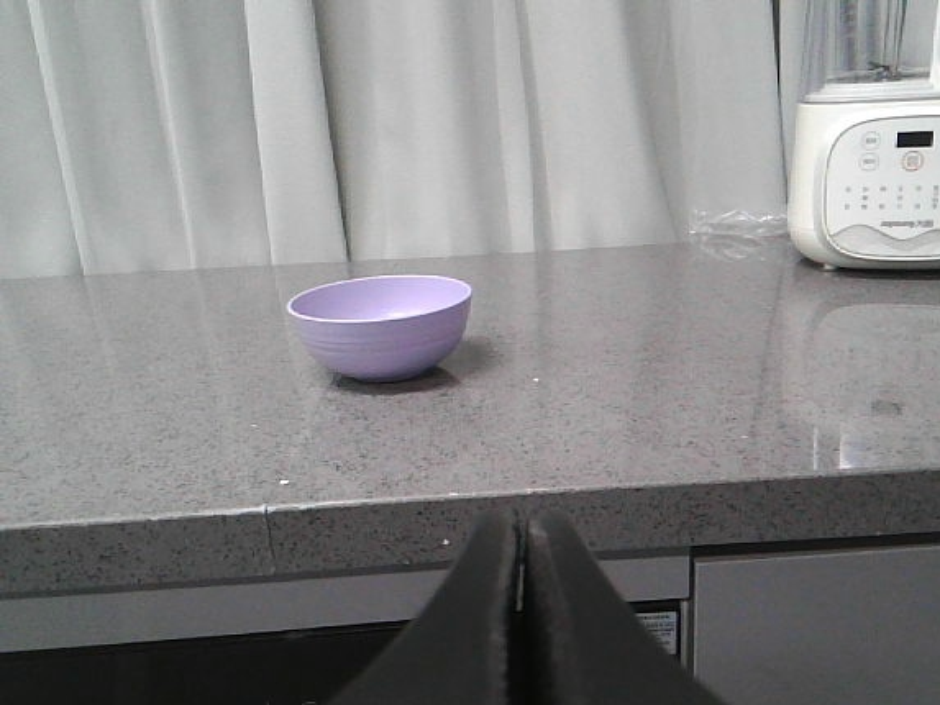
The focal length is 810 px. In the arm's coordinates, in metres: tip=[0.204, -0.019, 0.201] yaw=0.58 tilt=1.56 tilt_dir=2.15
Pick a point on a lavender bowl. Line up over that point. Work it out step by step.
Lavender bowl: pixel (378, 328)
Where the gripper would land: below the picture
Error right in the picture ≈ -0.093 m
Error up in the picture ≈ 0.409 m
Picture right, in the arm's axes = (cos(yaw), sin(yaw)) = (cos(0.58), sin(0.58)) = (0.836, 0.548)
Picture up, in the arm's axes = (-sin(yaw), cos(yaw)) = (-0.548, 0.836)
Move = error right × picture right + error up × picture up = -0.093 × (0.836, 0.548) + 0.409 × (-0.548, 0.836) = (-0.302, 0.291) m
Goal = tip + move = (0.204, -0.019) + (-0.302, 0.291) = (-0.098, 0.272) m
Distance to move = √((-0.302)² + 0.291²) = 0.419 m
Lined up to begin with (within 0.02 m)? 0.419 ≥ 0.02, so no
